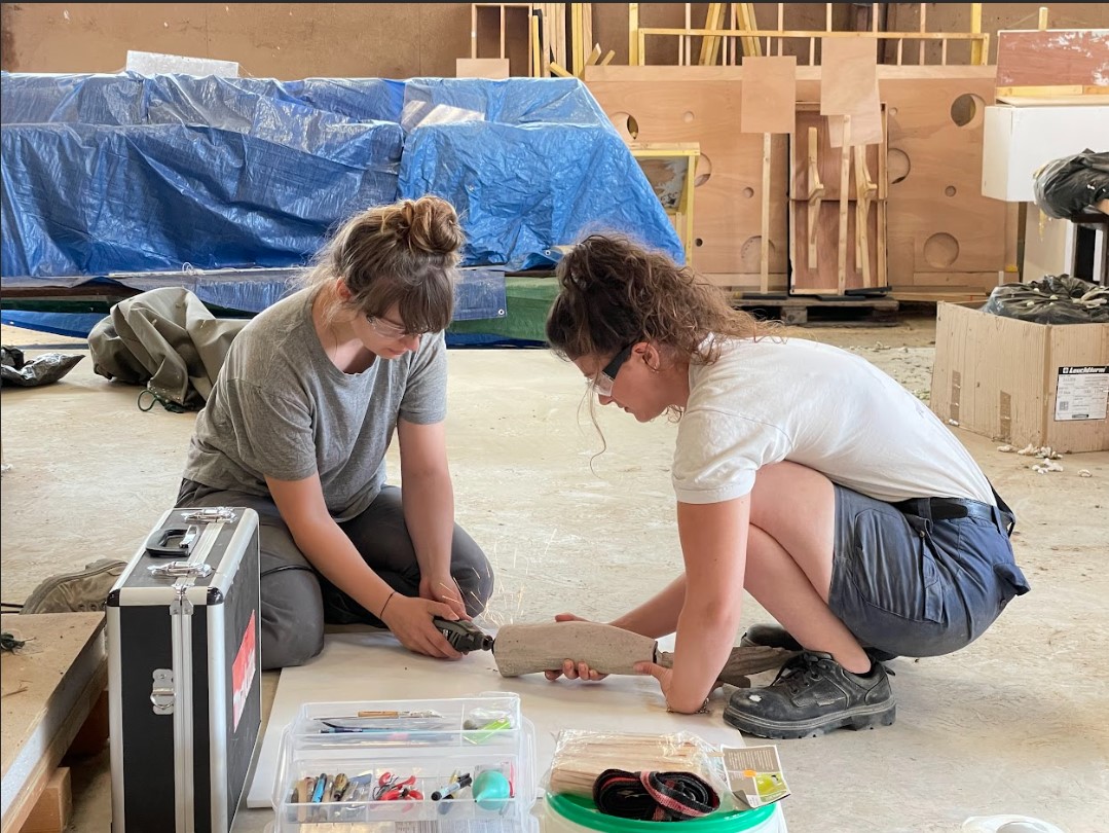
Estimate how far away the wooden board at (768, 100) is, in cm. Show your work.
Endpoints: (768, 56), (768, 133)
Real size ~ 38.6 cm
Size in the image = 133 - 56 = 77 px
Focal length ~ 1210 px
Distance from the camera = focal length * real size / size in the image = 1210 * 38.6 / 77 = 606.6 cm
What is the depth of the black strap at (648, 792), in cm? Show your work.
Endpoints: (592, 794), (720, 798)
Real size ~ 16.2 cm
Size in the image = sqrt((720 - 592)**2 + (798 - 794)**2) = 128 px
Distance from the camera = focal length * real size / size in the image = 1210 * 16.2 / 128 = 153.1 cm
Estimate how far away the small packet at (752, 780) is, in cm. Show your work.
Endpoints: (746, 746), (764, 806)
Real size ~ 8.3 cm
Size in the image = sqrt((764 - 746)**2 + (806 - 746)**2) = 63 px
Distance from the camera = focal length * real size / size in the image = 1210 * 8.3 / 63 = 159.4 cm
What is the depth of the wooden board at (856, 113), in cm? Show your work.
Endpoints: (877, 81), (877, 144)
Real size ~ 31.0 cm
Size in the image = 144 - 81 = 63 px
Distance from the camera = focal length * real size / size in the image = 1210 * 31.0 / 63 = 595.4 cm
